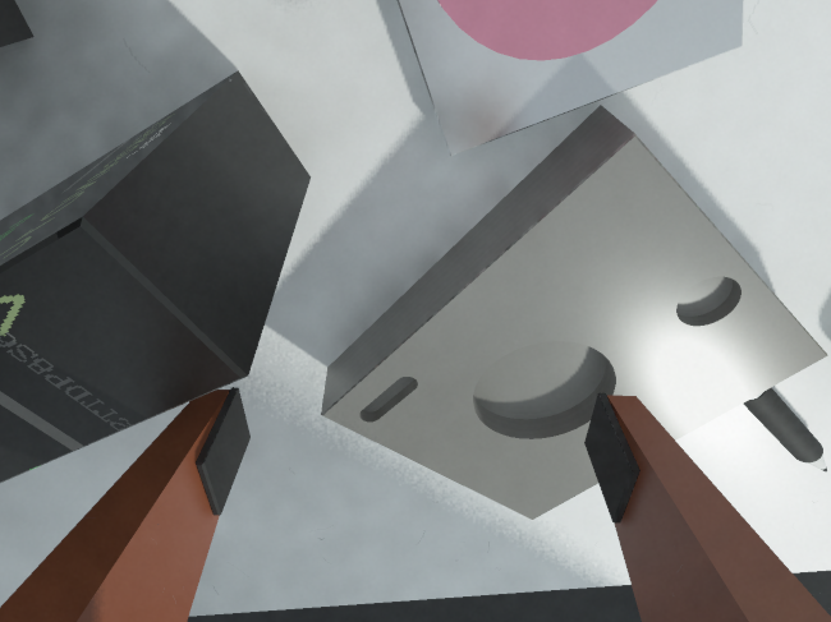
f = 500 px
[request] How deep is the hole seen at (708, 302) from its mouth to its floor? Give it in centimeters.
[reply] 0.5 cm
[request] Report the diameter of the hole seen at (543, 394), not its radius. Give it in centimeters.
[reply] 5.3 cm
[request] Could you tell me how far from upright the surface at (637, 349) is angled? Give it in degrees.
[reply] 90°
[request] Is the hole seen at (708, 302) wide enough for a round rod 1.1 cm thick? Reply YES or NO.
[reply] YES
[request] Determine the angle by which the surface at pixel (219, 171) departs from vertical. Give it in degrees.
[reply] 0°
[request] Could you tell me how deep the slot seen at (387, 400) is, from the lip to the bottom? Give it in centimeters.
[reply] 0.5 cm
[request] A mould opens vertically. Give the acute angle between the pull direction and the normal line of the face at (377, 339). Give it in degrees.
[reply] 90°
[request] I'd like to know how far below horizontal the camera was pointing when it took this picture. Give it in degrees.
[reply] 52°
